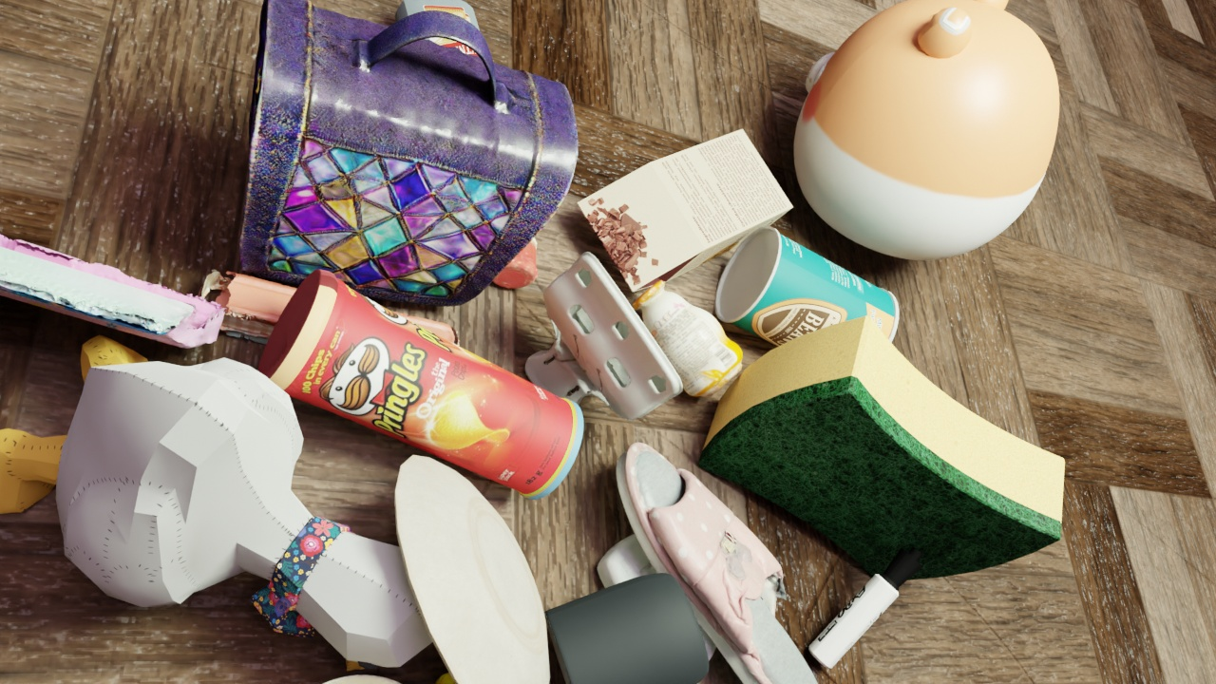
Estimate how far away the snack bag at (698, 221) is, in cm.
83.3
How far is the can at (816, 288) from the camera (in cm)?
84.6
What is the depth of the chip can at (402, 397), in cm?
61.1
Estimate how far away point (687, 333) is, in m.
0.750
